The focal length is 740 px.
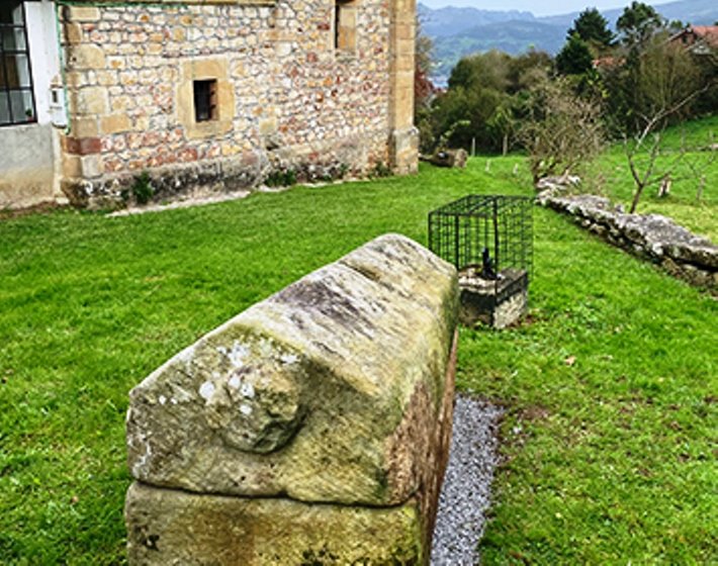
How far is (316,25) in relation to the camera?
14312mm

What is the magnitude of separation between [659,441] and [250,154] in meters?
9.66

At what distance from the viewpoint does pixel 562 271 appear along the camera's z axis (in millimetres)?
9266

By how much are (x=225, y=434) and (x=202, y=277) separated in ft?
17.2

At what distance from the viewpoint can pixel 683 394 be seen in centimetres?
604

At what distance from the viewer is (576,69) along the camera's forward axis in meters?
38.3

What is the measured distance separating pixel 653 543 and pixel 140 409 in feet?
9.56

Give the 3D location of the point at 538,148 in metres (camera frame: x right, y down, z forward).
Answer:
(4.40, -3.31, 18.12)

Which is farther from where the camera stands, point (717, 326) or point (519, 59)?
point (519, 59)

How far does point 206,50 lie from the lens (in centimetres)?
1207

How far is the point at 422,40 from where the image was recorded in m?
35.3

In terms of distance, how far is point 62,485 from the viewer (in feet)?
14.4

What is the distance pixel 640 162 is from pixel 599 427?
2156cm

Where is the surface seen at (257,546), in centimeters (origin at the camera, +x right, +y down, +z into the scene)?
(-43, 111, 312)

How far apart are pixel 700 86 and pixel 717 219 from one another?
73.6ft

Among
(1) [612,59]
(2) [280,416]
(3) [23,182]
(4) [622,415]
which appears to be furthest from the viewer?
(1) [612,59]

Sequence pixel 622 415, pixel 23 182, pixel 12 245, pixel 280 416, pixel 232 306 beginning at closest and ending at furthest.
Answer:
pixel 280 416
pixel 622 415
pixel 232 306
pixel 12 245
pixel 23 182

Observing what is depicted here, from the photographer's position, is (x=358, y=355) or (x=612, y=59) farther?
(x=612, y=59)

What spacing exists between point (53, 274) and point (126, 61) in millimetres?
4288

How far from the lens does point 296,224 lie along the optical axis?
424 inches

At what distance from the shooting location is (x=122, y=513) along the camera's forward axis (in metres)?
4.14

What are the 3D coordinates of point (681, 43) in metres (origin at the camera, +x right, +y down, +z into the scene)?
(15.65, -11.62, 35.91)

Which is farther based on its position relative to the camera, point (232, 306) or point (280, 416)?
point (232, 306)
